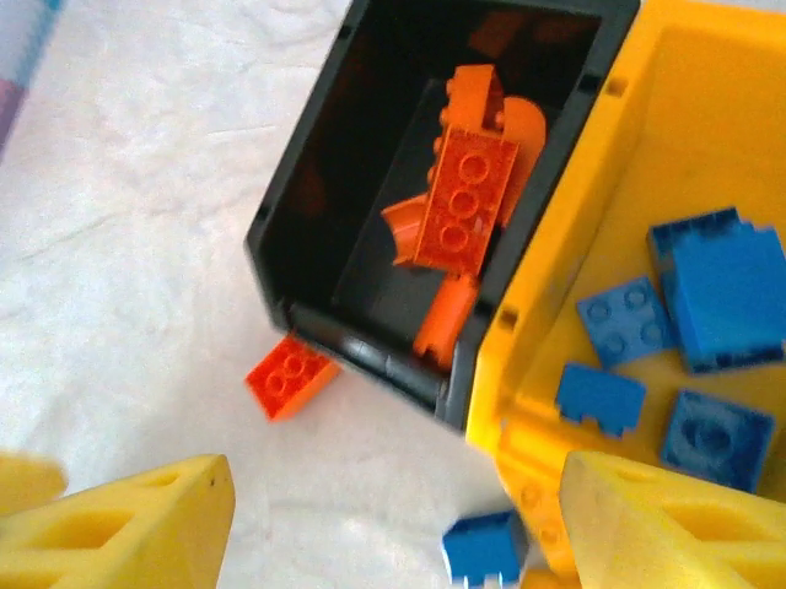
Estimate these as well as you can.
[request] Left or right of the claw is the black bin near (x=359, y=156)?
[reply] left
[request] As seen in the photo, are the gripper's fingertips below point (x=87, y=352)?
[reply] yes
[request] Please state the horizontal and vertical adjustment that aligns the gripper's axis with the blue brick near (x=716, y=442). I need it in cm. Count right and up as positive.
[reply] [12.5, -6.0]
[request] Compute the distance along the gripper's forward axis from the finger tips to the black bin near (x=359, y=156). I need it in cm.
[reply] 19.5
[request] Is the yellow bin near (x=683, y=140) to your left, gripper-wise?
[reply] no
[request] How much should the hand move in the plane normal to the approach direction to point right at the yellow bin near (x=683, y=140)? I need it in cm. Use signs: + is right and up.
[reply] [13.1, 4.0]
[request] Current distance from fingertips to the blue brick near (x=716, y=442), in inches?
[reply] 6.2
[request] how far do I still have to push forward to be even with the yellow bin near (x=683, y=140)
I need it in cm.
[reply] 15.7
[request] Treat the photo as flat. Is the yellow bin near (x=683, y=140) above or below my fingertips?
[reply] above
